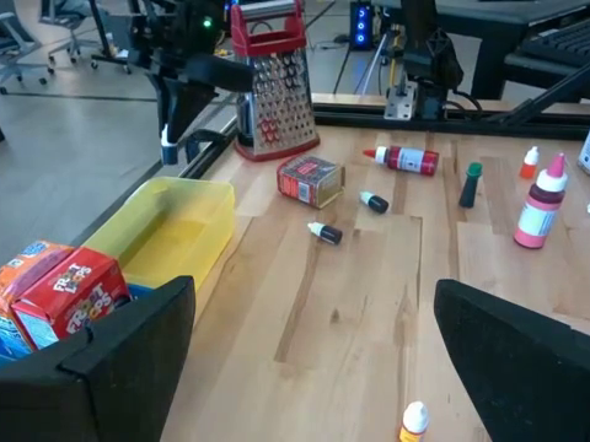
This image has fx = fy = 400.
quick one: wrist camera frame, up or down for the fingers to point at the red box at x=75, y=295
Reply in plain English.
Should be down.
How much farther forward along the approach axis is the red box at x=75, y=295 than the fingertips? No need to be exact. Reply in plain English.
The red box at x=75, y=295 is 7 in ahead.
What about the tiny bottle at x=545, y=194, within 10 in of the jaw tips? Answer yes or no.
no
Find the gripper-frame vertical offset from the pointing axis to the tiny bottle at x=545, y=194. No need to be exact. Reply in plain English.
Move the gripper 2 in down.
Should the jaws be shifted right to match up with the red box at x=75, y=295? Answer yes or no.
no
